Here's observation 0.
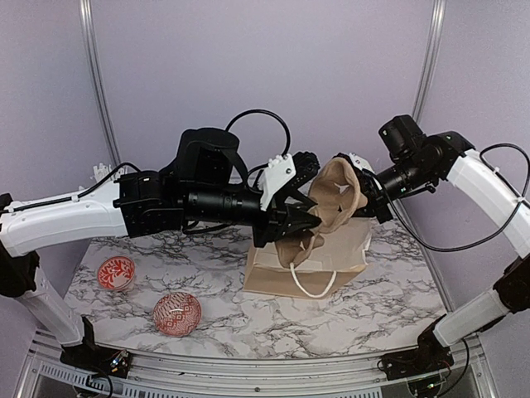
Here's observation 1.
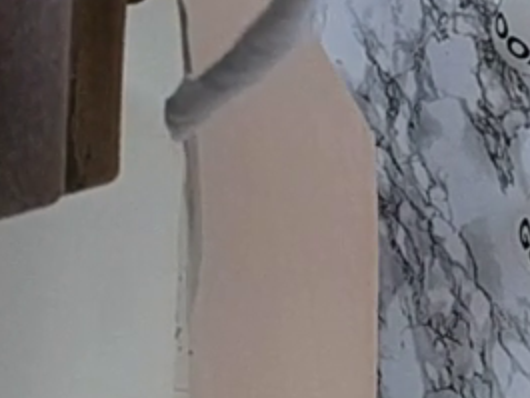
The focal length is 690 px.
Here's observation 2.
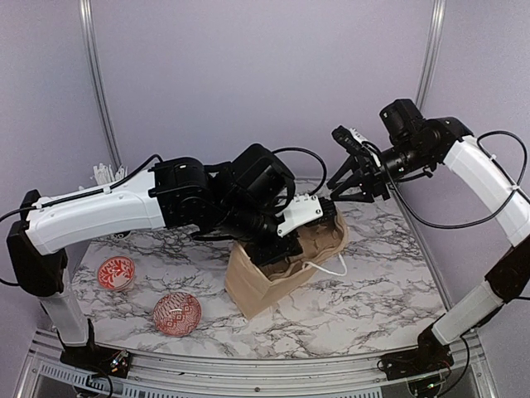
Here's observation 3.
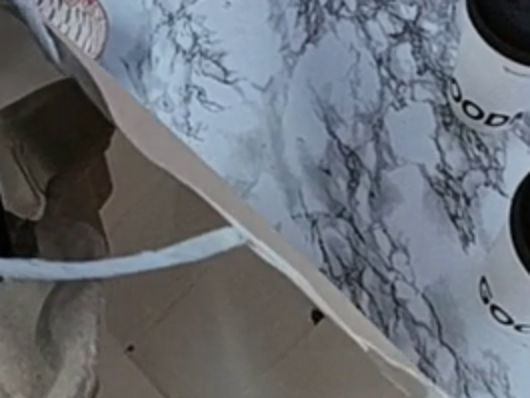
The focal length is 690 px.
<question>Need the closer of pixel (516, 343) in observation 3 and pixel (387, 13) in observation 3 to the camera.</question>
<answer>pixel (516, 343) in observation 3</answer>
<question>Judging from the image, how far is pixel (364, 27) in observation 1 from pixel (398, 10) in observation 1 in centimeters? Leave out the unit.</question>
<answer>3.3</answer>
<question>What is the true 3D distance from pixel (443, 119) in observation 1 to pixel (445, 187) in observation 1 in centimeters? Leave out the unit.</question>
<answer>5.1</answer>
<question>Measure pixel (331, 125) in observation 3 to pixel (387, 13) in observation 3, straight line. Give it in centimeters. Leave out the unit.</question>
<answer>12.8</answer>
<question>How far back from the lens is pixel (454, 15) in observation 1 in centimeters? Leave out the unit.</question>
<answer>49.9</answer>
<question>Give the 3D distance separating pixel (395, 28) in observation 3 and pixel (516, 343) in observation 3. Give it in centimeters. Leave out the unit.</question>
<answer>27.2</answer>
